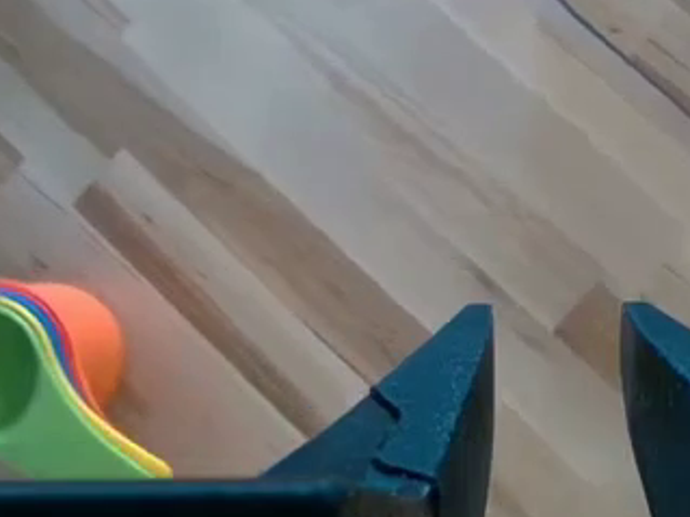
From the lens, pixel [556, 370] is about 36.2 centimeters away.
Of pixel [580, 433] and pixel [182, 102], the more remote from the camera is pixel [182, 102].
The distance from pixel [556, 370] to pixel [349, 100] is 18.7 centimeters.
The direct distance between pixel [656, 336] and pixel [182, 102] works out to 37.5 centimeters.
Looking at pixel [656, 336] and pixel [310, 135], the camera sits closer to pixel [656, 336].
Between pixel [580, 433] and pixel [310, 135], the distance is 21.9 centimeters.
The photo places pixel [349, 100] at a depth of 39.6 centimeters.
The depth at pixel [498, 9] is 37.2 centimeters.
